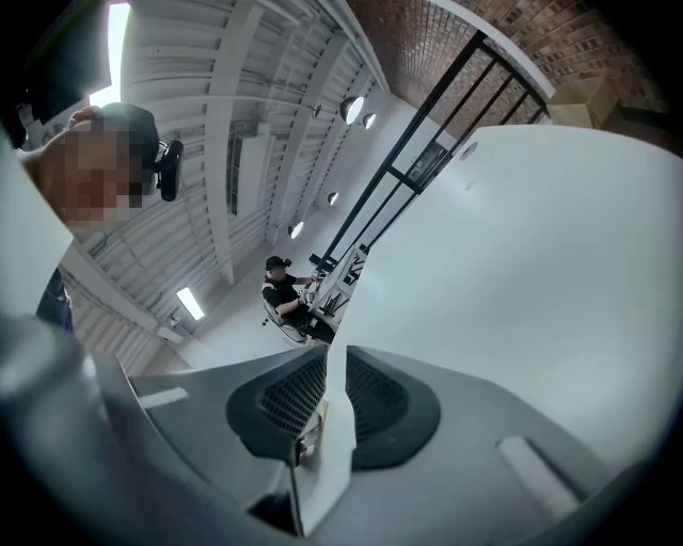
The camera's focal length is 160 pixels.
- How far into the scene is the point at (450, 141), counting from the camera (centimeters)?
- 350.3 cm
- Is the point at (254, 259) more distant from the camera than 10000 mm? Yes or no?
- No
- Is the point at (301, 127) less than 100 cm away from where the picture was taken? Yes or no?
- No
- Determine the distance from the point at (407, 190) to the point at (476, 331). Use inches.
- 210.0 in
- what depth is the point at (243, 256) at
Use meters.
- 3.857 m
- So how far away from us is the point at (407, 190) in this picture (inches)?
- 174.7 in
